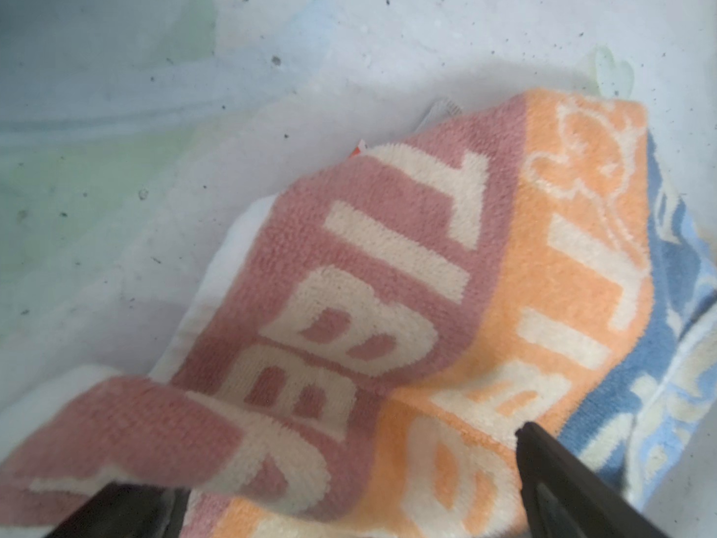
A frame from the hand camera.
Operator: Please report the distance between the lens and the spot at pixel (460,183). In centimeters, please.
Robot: 10.3cm
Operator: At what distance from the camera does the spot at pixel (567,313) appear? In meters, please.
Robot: 0.108m
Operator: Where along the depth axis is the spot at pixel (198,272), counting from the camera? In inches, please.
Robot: 4.1in
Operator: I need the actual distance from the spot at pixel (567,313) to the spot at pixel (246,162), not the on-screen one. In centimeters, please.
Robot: 11.4cm
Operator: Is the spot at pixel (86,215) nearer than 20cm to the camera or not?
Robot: yes
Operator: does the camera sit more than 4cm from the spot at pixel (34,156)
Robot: yes
